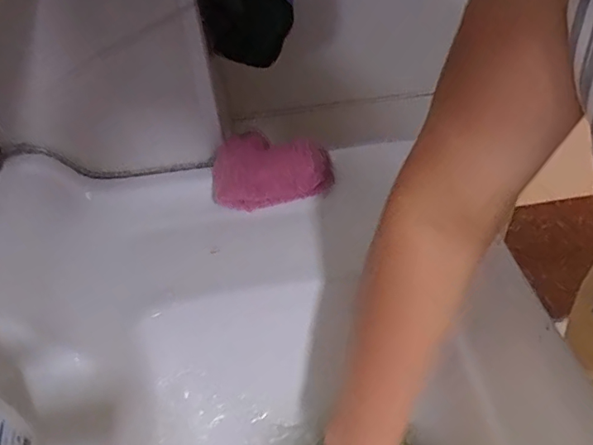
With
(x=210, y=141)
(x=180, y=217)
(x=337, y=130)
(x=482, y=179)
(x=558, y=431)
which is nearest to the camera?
(x=482, y=179)

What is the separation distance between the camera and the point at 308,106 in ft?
2.72

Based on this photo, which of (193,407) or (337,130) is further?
(337,130)

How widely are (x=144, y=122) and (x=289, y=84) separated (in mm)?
258

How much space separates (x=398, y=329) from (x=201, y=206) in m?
0.27

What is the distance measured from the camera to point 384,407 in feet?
1.27

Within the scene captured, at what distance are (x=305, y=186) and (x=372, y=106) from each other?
41.2cm

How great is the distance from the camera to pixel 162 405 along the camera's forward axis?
1.523ft

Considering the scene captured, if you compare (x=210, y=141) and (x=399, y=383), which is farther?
(x=210, y=141)

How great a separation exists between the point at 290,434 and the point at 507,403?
205 mm

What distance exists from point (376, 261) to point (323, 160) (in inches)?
8.12

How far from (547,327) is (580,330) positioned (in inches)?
7.78

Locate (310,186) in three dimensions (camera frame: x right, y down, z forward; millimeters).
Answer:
(15, -40, 547)

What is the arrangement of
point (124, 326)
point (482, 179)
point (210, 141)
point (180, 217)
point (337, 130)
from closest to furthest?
point (482, 179) → point (124, 326) → point (180, 217) → point (210, 141) → point (337, 130)

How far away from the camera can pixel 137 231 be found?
51.5cm

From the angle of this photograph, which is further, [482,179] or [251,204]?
[251,204]

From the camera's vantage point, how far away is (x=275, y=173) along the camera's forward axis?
21.29 inches

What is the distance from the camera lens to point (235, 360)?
0.49 meters

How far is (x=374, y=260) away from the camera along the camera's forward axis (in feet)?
1.23

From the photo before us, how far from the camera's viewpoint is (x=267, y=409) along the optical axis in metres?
0.49

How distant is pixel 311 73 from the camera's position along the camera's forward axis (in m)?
0.79

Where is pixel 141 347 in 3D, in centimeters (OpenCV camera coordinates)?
(-14.4, 11.6, 46.2)

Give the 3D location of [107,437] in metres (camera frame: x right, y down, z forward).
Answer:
(-0.151, 0.171, 0.400)
